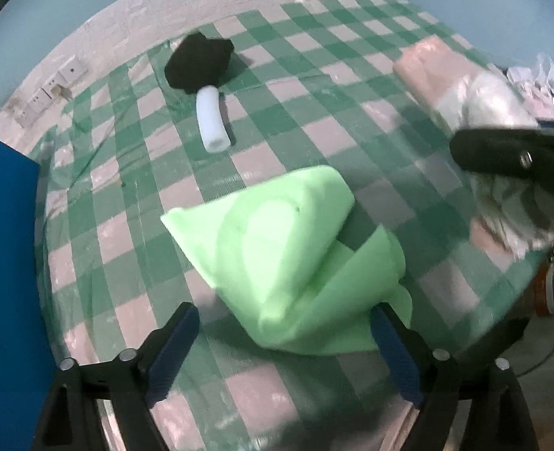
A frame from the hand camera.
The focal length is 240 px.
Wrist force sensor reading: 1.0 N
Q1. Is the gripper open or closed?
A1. It is open.

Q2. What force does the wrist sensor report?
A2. 1.0 N

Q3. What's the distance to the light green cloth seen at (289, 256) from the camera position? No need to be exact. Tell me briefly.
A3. The camera is 13 cm from the light green cloth seen at (289, 256).

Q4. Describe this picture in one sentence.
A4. A robot gripper is over a green and white checked surface with a crumpled light green cloth in the middle, a small white object and a dark bundle beyond it, and another dark mechanical part at the right.

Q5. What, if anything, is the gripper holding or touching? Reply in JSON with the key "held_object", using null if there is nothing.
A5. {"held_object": null}

